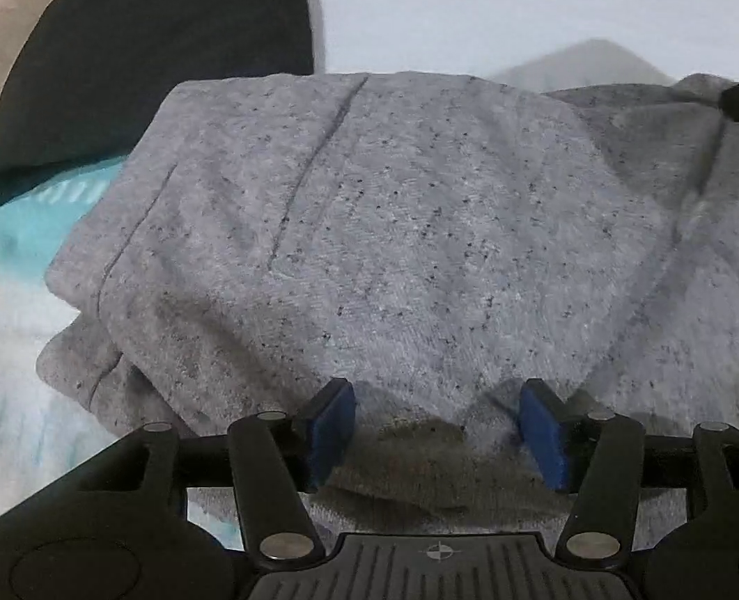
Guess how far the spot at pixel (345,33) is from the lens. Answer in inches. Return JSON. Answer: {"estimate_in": 11.9}
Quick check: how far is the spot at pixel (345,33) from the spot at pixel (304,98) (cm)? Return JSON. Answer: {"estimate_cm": 14.0}
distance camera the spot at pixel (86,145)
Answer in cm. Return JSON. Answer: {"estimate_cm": 27.3}
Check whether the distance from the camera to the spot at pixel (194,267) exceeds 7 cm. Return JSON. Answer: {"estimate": true}
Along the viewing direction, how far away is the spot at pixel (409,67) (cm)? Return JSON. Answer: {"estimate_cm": 27.2}
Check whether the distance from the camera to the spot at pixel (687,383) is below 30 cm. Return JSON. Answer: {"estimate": true}
